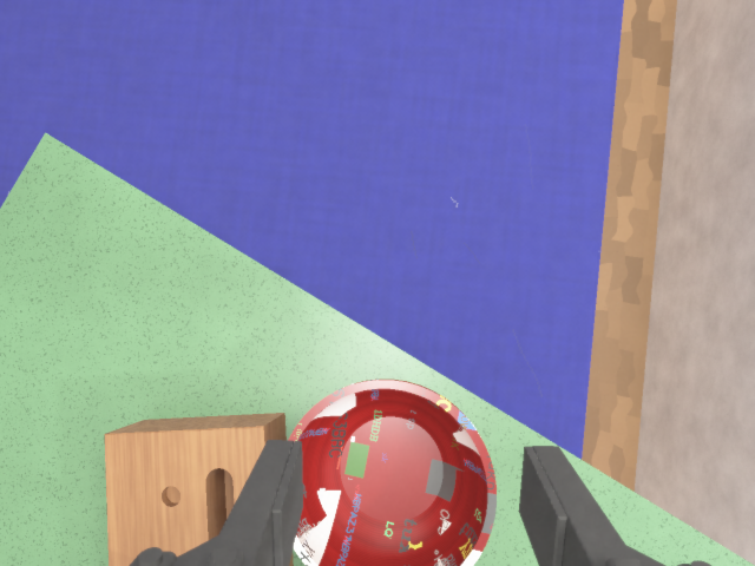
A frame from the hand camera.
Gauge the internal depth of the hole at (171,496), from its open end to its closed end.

0.004m.

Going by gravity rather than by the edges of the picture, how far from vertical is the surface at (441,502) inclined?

51°.

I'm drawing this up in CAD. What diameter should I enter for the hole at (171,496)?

0.008m.

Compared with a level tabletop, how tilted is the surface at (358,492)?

0°.

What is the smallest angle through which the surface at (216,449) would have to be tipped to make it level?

0°.

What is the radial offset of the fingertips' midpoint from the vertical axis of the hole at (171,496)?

0.105m.

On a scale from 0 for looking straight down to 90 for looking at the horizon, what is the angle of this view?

7°.

